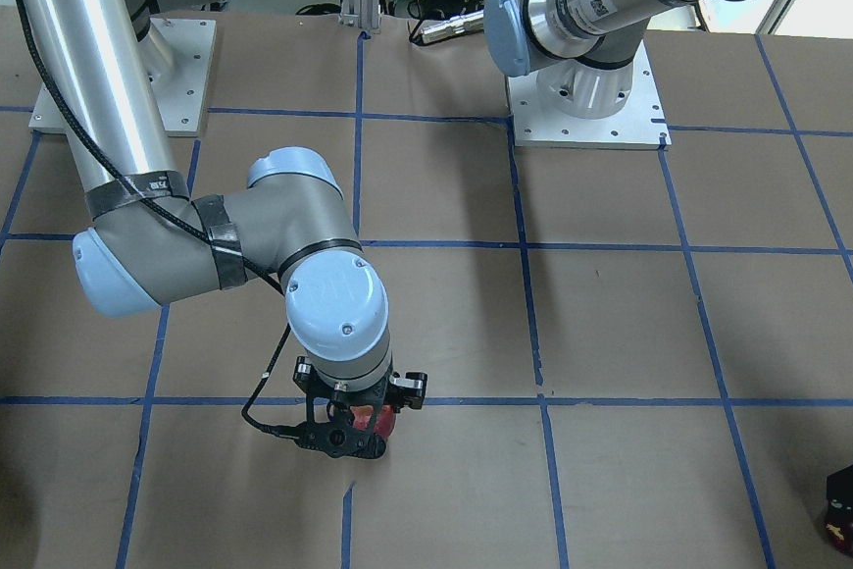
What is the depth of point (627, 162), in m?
1.079
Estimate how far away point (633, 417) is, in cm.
86.1
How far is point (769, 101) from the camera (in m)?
1.153
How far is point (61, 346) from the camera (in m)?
0.870
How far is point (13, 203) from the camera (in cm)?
98.3
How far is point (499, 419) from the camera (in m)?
0.850
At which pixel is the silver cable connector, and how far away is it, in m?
(450, 27), 1.171 m
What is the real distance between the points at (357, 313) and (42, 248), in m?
0.643
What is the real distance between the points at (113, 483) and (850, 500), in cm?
81.4
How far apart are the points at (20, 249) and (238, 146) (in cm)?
33.7
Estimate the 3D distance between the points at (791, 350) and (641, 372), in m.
0.209
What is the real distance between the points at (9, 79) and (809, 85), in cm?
133.1
